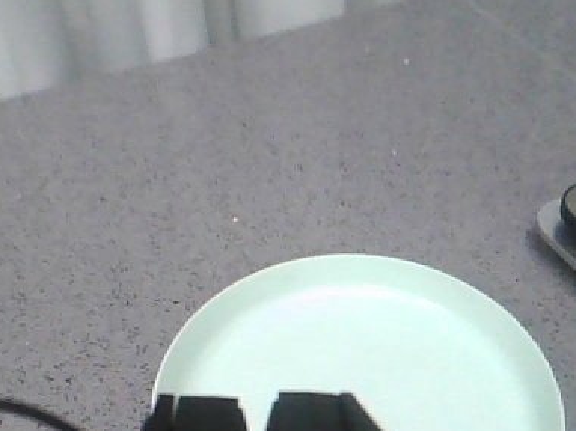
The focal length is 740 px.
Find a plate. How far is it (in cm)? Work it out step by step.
Location: (447, 372)
Edge pixels: (176, 339), (564, 425)
Size in the image = sqrt((564 - 176)^2 + (425 - 339)^2) = 397 px
Physical size ≈ 18.1 cm
Distance from the camera = focal length * physical size / size in the image = 740 * 18.1 / 397 = 33.7 cm
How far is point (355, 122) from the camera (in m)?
0.54
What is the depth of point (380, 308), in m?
0.39
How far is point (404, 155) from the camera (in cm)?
49.9
